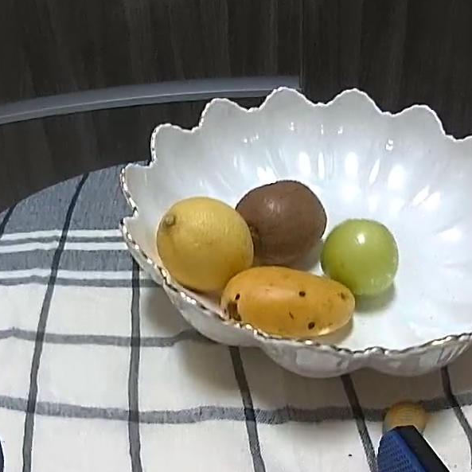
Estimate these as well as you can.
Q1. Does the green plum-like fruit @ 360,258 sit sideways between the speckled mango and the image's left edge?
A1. No.

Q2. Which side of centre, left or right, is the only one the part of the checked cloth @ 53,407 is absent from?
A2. Right.

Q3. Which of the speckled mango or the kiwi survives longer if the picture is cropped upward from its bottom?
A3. The kiwi.

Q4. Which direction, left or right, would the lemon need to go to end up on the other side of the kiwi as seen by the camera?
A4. Right.

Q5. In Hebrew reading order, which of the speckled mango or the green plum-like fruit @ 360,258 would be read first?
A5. The green plum-like fruit.

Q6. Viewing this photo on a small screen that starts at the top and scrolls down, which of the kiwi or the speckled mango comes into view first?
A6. The kiwi.

